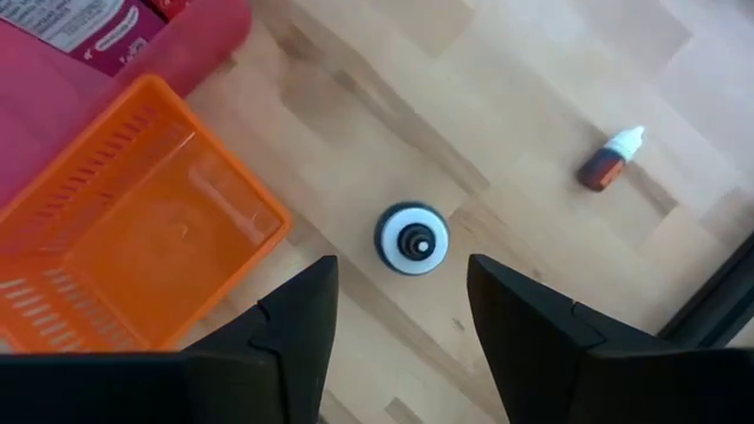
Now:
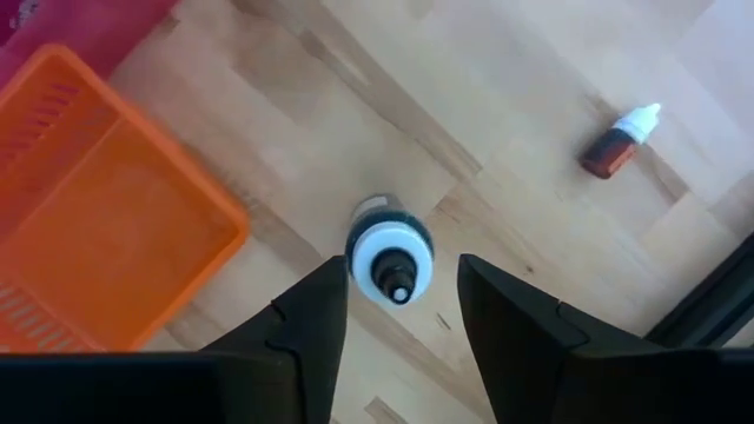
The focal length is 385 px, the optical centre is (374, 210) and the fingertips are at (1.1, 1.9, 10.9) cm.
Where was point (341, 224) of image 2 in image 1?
[365, 232]
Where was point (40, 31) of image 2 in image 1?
[140, 65]
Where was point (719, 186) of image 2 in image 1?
[705, 201]
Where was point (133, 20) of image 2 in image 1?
[203, 61]
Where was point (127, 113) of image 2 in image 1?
[199, 126]
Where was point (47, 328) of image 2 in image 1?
[104, 320]
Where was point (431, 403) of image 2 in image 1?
[449, 405]
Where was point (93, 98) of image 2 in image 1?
[169, 118]
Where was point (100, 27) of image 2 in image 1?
[179, 65]
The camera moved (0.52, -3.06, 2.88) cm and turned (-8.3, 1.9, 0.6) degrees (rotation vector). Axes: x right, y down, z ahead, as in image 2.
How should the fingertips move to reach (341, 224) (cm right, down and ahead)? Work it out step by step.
Same point in image 1: (365, 232)
Lens distortion: small
Corrected for the turn = (365, 232) rotated by (8.3, -1.9, -0.6) degrees = (352, 176)
Disparity in y = 176 - 224 = -48 px
Pixels from centre = 176 - 210 = -34 px
Depth = (focal length × move down - pixels from centre × move ahead) / disparity = (385 × (-3.06) - (-34) × 2.88) / (-48) = (-1178.1 - (-97.92)) / (-48) = -1080.18 / (-48) = 22.5 cm
Right of the camera = (x - centre x) × depth / focal length = (341 - 374) × 22.5 / 385 = -1.9 cm
Down from the camera = (y - centre y) × depth / focal length = (224 - 210) × 22.5 / 385 = 0.8 cm
From the fingertips = (right, down, depth) - fingertips = (-1.9, 0.8, 22.5) - (1.1, 1.9, 10.9) = (-3.0, -1.1, 11.6) cm
Between the fingers? no
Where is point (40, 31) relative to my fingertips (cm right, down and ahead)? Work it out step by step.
Same point in image 1: (140, 65)
Lens distortion: small
Corrected for the turn = (140, 65) rotated by (8.3, -1.9, -0.6) degrees = (103, -4)
Disparity in x = 103 - 40 = 63 px
Pixels from centre = 103 - 374 = -271 px
Depth = (focal length × move right - pixels from centre × move ahead) / disparity = (385 × 0.52 - (-271) × 2.88) / 63 = (200.2 - (-780.48)) / 63 = 980.68 / 63 = 15.6 cm
Right of the camera ≈ -13.7 cm
Down from the camera ≈ -7.3 cm
From the fingertips = (right, down, depth) - fingertips = (-13.7, -7.3, 15.6) - (1.1, 1.9, 10.9) = (-14.8, -9.2, 4.7) cm
Between the fingers? no
